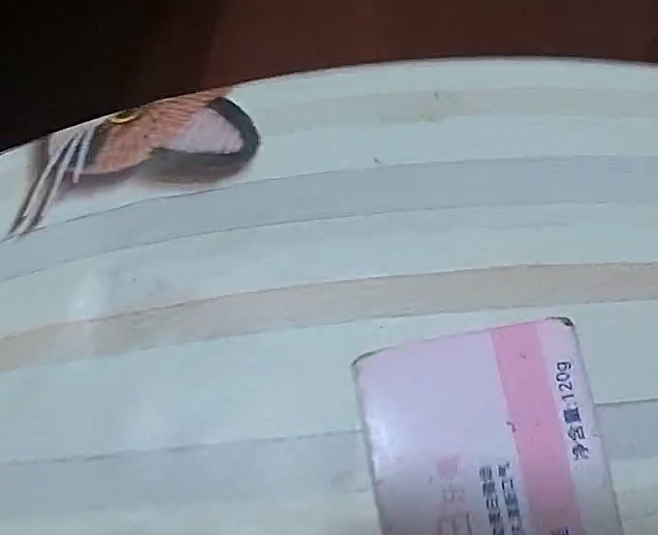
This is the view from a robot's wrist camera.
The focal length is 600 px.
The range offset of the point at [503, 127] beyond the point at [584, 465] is 78 mm.
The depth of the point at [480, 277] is 157 mm.
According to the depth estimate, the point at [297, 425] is 147 mm from the camera.
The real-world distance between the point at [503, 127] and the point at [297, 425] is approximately 109 mm.
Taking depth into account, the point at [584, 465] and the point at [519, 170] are 98 mm apart.
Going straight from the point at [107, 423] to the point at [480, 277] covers 111 mm.
